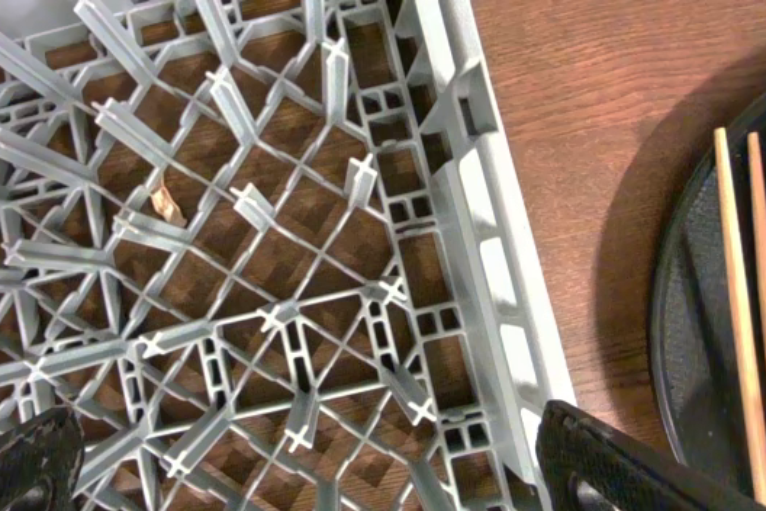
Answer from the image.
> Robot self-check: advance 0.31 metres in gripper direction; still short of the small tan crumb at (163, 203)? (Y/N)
N
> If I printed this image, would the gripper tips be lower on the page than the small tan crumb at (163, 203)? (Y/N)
Y
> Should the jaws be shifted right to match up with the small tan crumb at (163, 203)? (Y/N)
N
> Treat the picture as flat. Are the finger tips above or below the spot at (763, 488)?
above
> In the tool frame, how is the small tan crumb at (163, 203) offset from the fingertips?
left by 0.094 metres, down by 0.025 metres, forward by 0.212 metres
